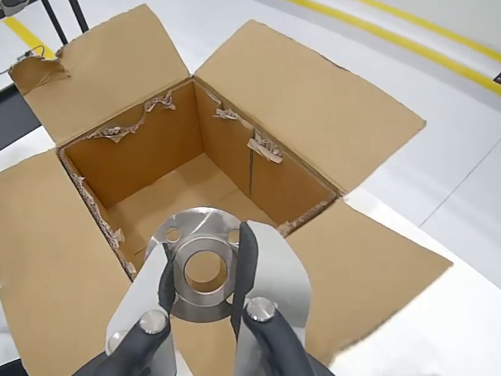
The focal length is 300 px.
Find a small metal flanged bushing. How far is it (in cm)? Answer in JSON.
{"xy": [190, 232], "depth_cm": 12.6}
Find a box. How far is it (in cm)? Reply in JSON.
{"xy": [271, 132], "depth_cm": 37.1}
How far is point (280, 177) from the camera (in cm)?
39.9
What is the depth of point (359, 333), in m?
0.225
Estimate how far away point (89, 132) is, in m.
0.422
